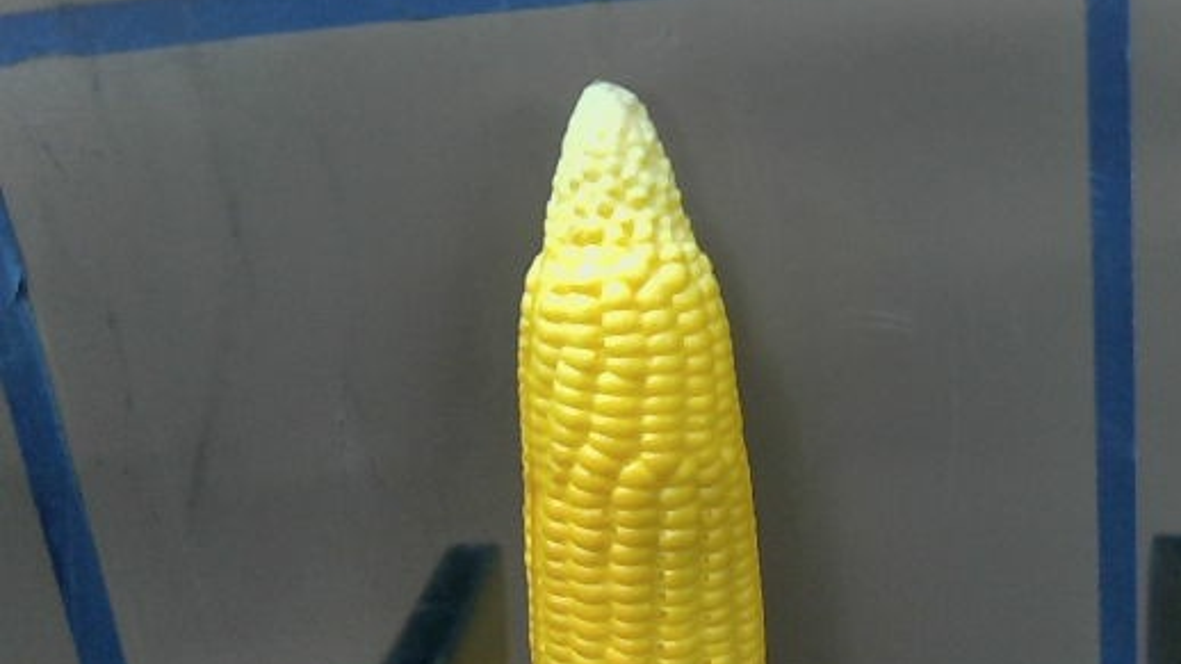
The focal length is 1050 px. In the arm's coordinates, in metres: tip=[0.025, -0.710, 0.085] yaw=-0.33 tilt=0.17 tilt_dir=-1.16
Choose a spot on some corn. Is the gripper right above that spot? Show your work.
Corn: at (646, 617)
Spot straight below the gripper: (750, 362)
Gap right in the image: about -0.026 m
Gap up in the image: about -0.030 m
Image right, in the arm's axes = (cos(yaw), sin(yaw)) = (cos(-0.33), sin(-0.33)) = (0.946, -0.324)
Image up, in the arm's axes = (-sin(yaw), cos(yaw)) = (0.324, 0.946)
Move = gap right * image right + gap up * image up = -0.026 * (0.946, -0.324) + (-0.030) * (0.324, 0.946) = (-0.034, -0.020) m
New position = tip + move = (0.025, -0.710) + (-0.034, -0.020) = (-0.009, -0.730) m
Distance to move = sqrt((-0.034)^2 + (-0.020)^2) = 0.039 m
Lined up (within 0.02 m)? 0.039 >= 0.02, so no
